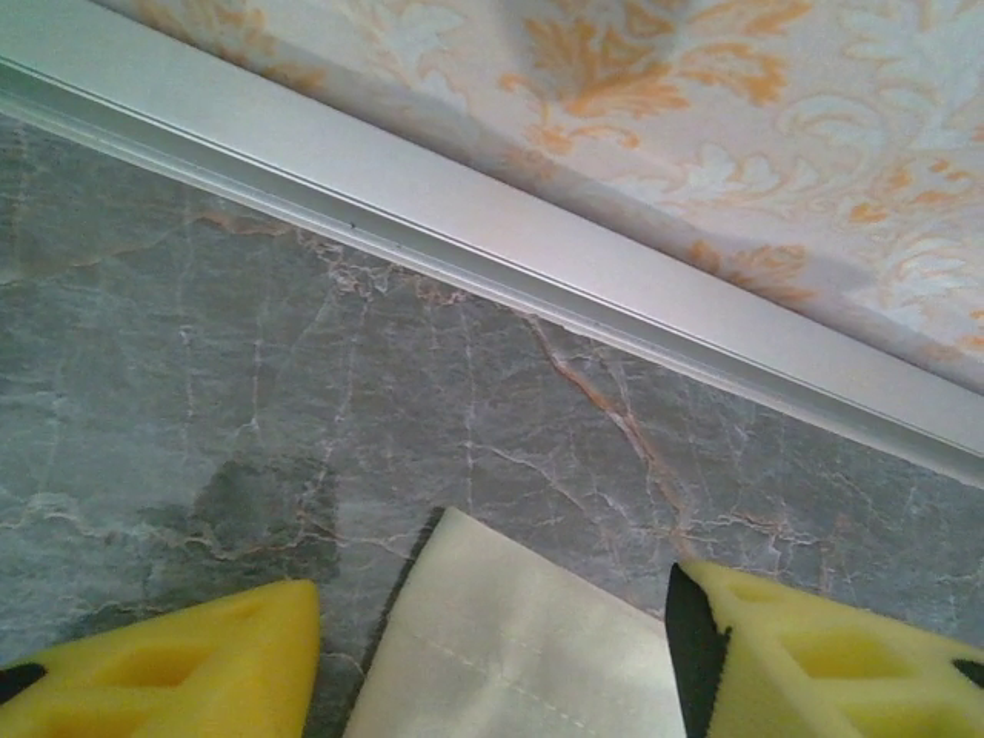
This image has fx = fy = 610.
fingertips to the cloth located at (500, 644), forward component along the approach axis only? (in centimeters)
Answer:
0.6 centimeters.
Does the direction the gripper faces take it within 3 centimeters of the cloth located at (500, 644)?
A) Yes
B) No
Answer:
A
